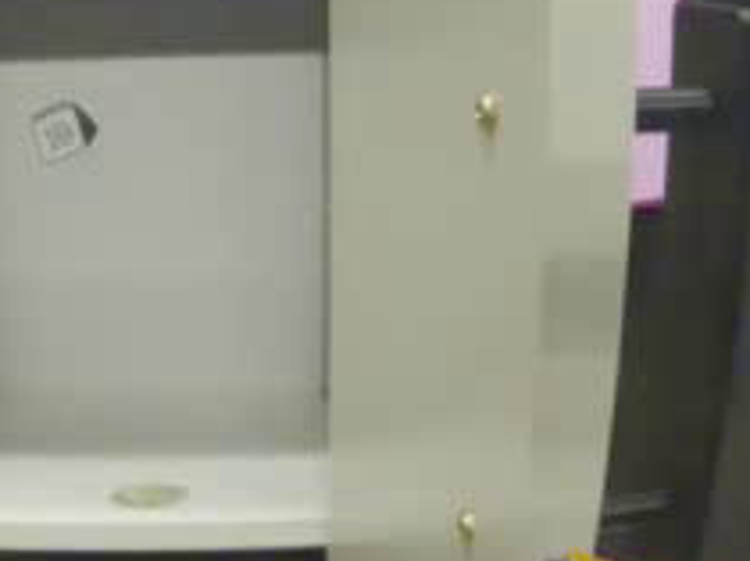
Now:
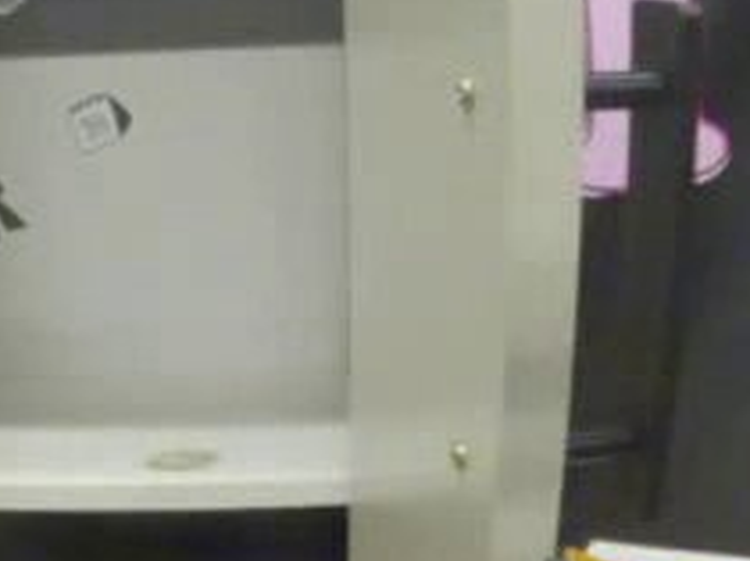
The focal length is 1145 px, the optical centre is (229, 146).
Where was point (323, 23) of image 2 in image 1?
[302, 27]
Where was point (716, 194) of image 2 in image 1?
[702, 212]
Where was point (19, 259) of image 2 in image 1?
out of view
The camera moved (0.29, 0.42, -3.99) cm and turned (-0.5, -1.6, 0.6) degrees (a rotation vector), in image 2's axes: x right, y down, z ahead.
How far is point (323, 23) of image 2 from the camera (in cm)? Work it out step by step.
Same point in image 1: (302, 27)
Lens distortion: too large to triangulate
Depth by eye ≈ 75.0 cm
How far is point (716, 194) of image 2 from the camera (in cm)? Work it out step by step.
Same point in image 1: (702, 212)
Lens distortion: too large to triangulate
Depth by eye ≈ 103.1 cm
